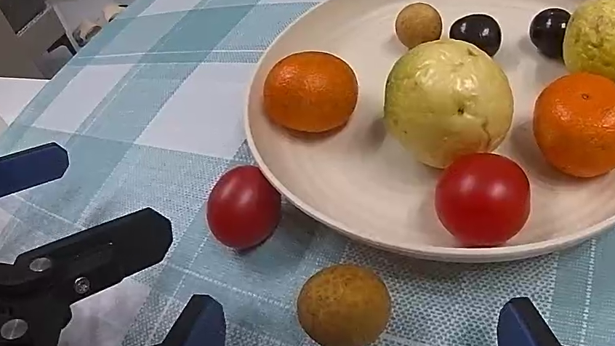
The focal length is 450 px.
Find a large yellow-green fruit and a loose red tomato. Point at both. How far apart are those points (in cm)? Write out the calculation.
Large yellow-green fruit: at (449, 103), depth ~ 15.0 cm
Loose red tomato: at (242, 206), depth ~ 16.7 cm
Offset across the image ~ 8.4 cm
Depth offset = 16.7 - 15.0 = 1.7 cm
Distance = sqrt(offset across the image**2 + depth offset**2) = sqrt(8.4**2 + 1.7**2) = 8.6 cm
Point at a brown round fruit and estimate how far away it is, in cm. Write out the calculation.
Location: (342, 307)
Edges: (312, 274), (377, 340)
Span in pixels = sqrt((377 - 312)**2 + (340 - 274)**2) = 93 px
Real span ~ 3.0 cm
Depth = focal length * real span / span in pixels = 450 * 3.0 / 93 = 14.5 cm
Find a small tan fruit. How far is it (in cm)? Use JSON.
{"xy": [417, 25], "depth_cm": 23.0}
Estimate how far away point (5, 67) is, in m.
0.959
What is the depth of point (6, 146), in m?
0.300
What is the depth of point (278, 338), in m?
0.159
